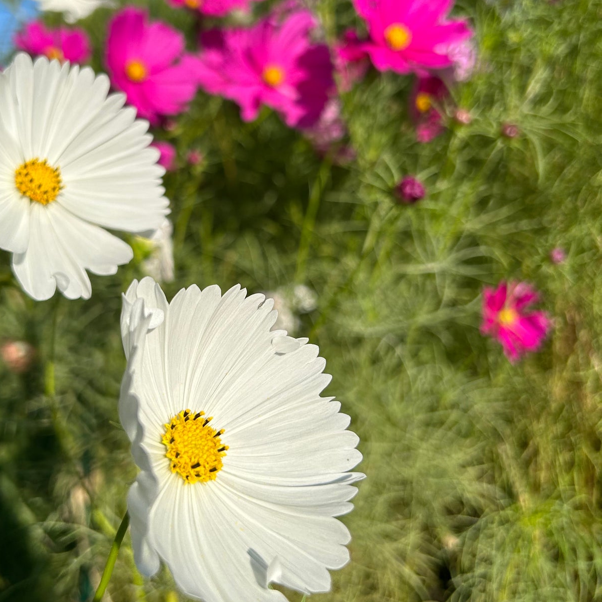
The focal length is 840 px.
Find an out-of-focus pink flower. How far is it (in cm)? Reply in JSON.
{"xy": [271, 68], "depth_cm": 39.4}
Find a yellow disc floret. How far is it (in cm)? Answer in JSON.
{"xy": [193, 447], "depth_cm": 17.7}
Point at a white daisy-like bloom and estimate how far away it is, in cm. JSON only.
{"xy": [232, 454], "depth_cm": 18.7}
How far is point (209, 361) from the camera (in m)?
0.185
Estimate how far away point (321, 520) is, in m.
0.170
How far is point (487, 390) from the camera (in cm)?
40.7
